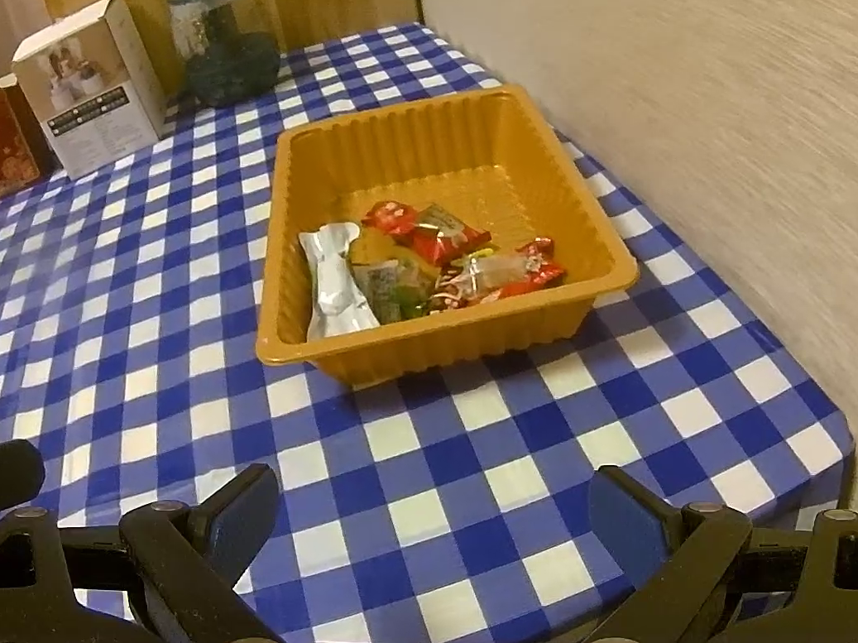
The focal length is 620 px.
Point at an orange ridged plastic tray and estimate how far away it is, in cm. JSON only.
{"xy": [483, 155], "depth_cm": 51.9}
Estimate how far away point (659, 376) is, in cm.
34.6
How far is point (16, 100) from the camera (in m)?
0.610
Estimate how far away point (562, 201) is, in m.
0.400
